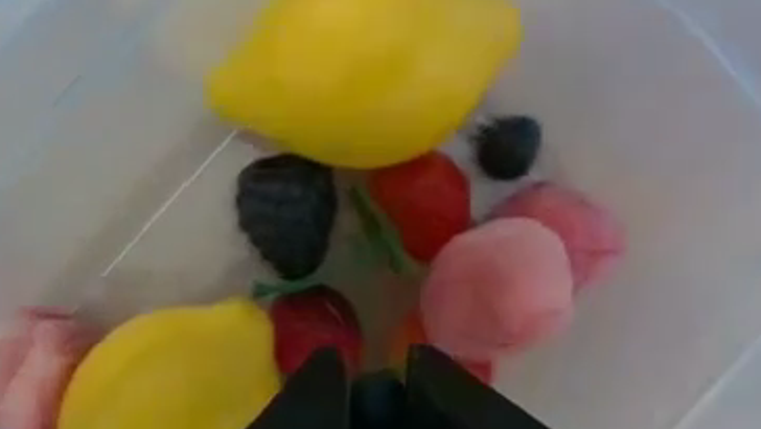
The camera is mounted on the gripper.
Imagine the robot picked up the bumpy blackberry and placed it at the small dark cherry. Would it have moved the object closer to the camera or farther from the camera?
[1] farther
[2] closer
2
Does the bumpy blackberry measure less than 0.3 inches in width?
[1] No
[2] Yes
1
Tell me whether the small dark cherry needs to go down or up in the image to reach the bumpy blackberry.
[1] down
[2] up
2
